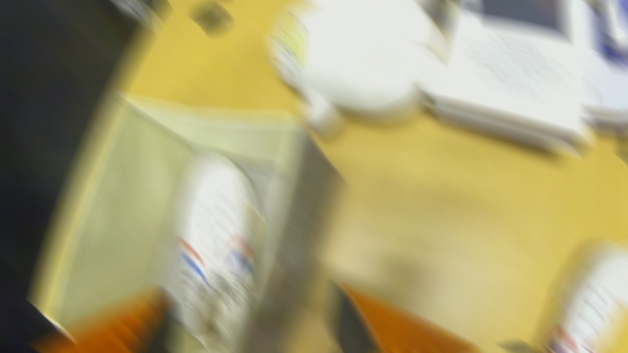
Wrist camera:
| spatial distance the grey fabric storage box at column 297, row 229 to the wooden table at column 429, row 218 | 168 mm. |
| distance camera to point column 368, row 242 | 398 mm. |
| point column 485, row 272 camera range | 355 mm. |
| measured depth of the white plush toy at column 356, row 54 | 352 mm. |
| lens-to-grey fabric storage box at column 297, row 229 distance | 297 mm. |
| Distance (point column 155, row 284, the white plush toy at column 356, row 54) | 409 mm. |
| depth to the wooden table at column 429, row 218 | 388 mm. |
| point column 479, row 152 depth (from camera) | 392 mm. |
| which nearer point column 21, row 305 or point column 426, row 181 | Point column 426, row 181. |
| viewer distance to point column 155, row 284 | 436 mm. |
